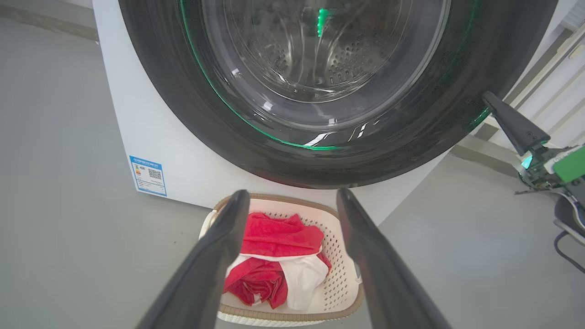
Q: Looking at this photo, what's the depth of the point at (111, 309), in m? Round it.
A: 0.37 metres.
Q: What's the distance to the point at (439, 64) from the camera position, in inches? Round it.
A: 11 inches.
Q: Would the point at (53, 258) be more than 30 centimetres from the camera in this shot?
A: Yes.
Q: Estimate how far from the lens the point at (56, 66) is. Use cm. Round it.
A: 82 centimetres.
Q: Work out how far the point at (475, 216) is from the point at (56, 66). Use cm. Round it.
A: 175 centimetres.
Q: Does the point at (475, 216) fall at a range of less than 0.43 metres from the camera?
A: No.
